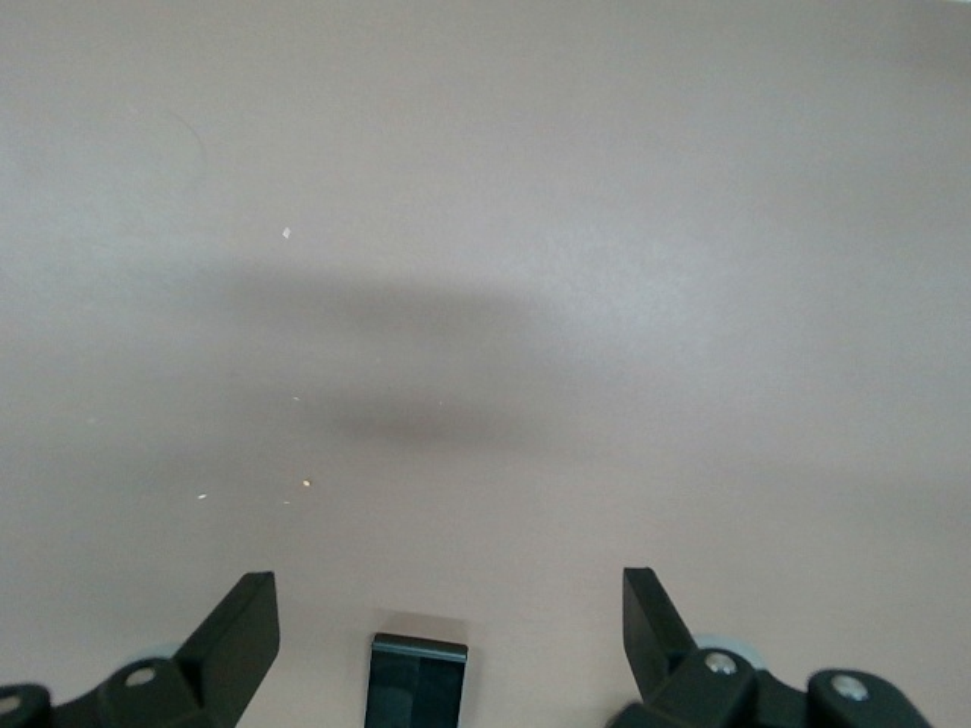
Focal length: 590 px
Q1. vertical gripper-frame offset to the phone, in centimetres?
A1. 20.5cm down.

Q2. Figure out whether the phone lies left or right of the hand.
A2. For the phone, it's left.

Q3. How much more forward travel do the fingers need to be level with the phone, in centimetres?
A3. 25.2cm from the fingertips.

